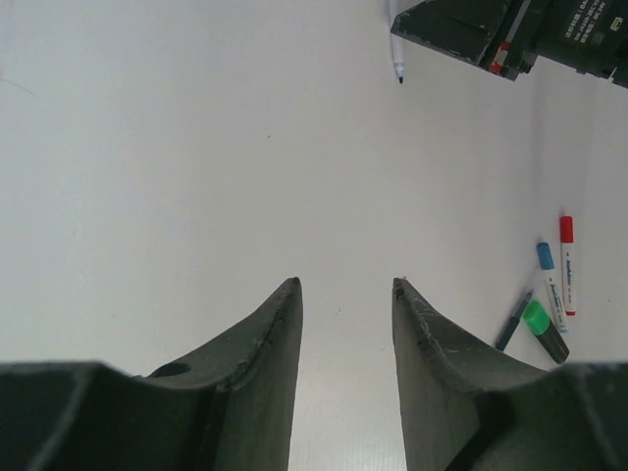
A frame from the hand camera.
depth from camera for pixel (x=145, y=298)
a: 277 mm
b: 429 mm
a
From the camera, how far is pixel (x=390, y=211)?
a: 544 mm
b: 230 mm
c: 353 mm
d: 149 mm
c
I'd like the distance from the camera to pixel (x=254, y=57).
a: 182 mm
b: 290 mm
b
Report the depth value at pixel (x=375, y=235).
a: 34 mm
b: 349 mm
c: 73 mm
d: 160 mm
b
